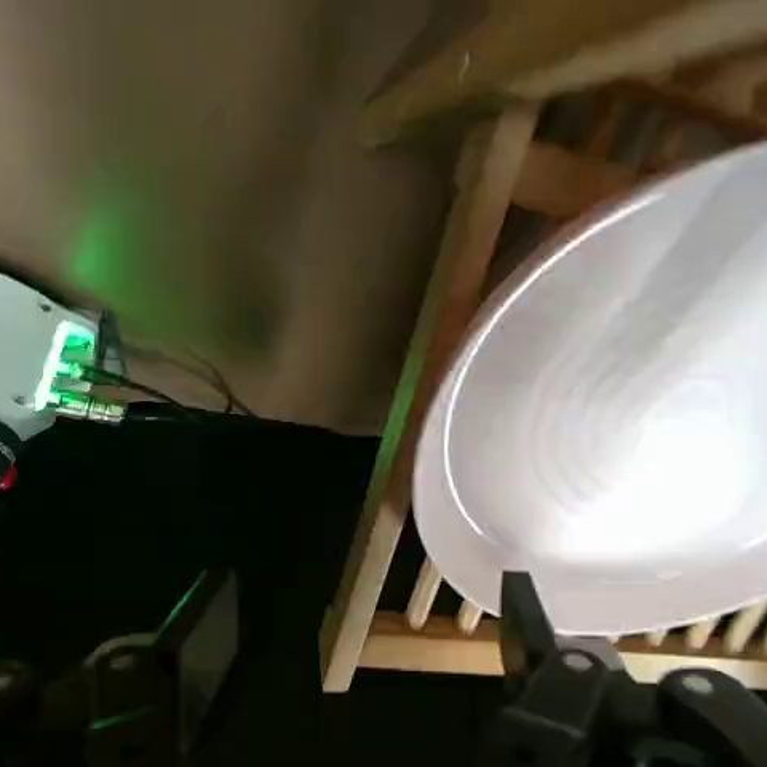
horizontal and vertical gripper correction for the plate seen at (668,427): 0.096 m to the right, 0.032 m up.
fingertips to the plate along approach axis: 0.058 m.
